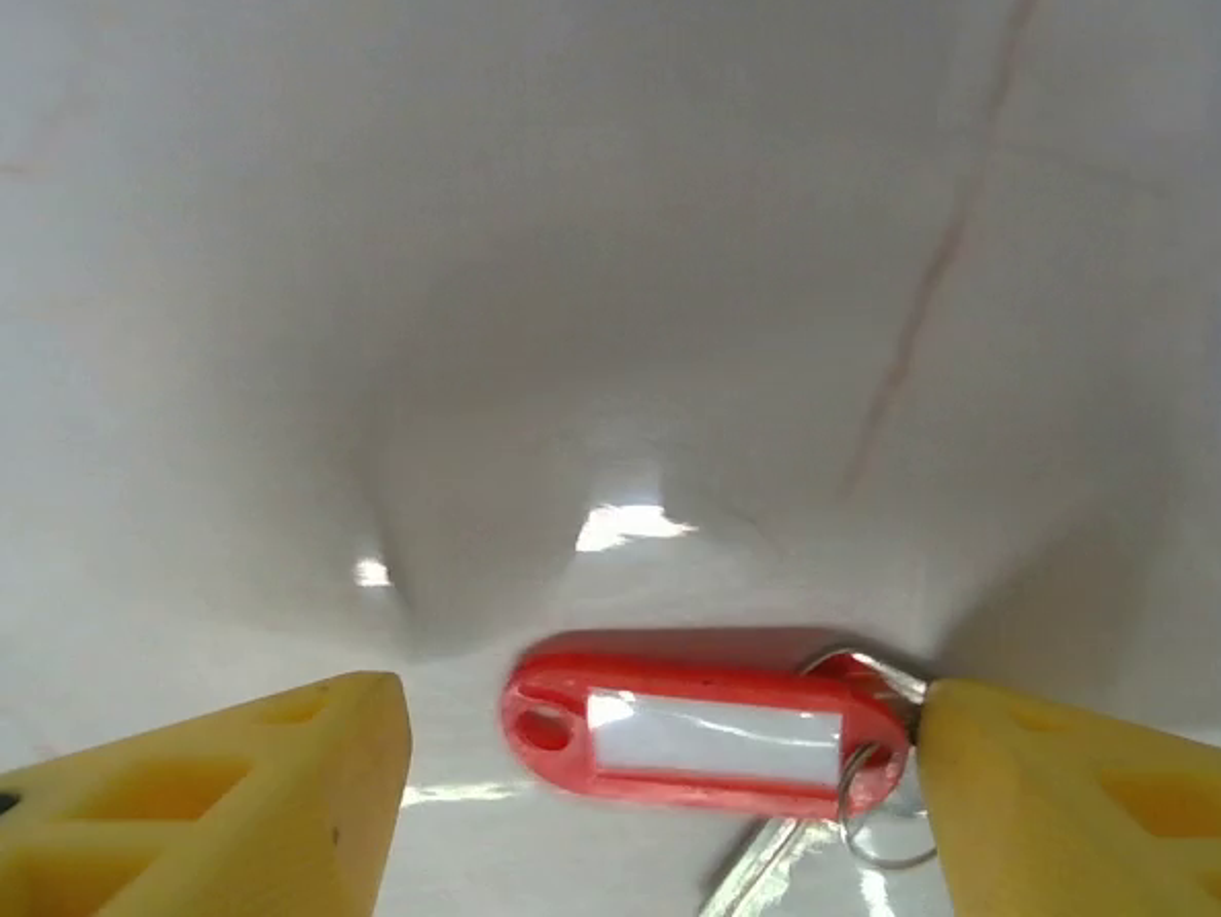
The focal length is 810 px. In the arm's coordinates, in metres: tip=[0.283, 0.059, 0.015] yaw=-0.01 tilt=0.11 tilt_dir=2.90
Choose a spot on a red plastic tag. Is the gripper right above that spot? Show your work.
Red plastic tag: pixel (699, 728)
Spot straight below the gripper: (665, 710)
Error right in the image ≈ 0.004 m
Error up in the image ≈ -0.002 m
Image right, in the arm's axes = (cos(yaw), sin(yaw)) = (cos(-0.01), sin(-0.01)) = (1.000, -0.010)
Image up, in the arm's axes = (-sin(yaw), cos(yaw)) = (0.010, 1.000)
Move = error right × image right + error up × image up = 0.004 × (1.000, -0.010) + (-0.002) × (0.010, 1.000) = (0.004, -0.002) m
Goal = tip + move = (0.283, 0.059) + (0.004, -0.002) = (0.287, 0.057) m
Length of the move = √(0.004² + (-0.002)²) = 0.004 m
Lined up (within 0.02 m)? 0.004 < 0.02, so yes
